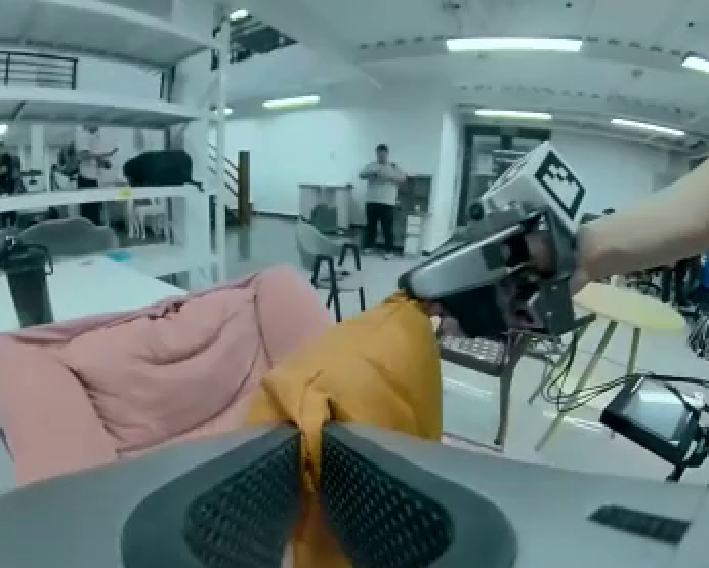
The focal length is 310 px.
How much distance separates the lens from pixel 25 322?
388 millimetres

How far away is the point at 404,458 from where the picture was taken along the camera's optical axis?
8.4 centimetres

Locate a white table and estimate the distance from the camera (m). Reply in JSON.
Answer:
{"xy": [66, 290], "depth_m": 0.688}

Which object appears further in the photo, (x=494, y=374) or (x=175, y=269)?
(x=175, y=269)

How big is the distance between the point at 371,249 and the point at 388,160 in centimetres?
136.0

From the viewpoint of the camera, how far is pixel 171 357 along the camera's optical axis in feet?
1.51

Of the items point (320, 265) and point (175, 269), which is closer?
point (175, 269)

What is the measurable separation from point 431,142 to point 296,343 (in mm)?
4548

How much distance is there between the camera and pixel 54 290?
668mm

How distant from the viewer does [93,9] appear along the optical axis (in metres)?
0.74

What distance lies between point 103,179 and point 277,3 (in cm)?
295.4

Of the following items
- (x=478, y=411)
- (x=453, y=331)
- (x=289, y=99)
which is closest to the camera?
(x=453, y=331)

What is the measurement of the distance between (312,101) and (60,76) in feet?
15.12

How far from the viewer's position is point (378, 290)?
3.44 meters

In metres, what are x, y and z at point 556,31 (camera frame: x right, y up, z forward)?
(2.189, 2.543, 2.402)

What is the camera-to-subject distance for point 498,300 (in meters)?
0.28

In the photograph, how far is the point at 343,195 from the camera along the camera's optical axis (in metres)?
4.81

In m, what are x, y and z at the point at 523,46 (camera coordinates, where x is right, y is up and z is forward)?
(1.602, 2.107, 2.237)
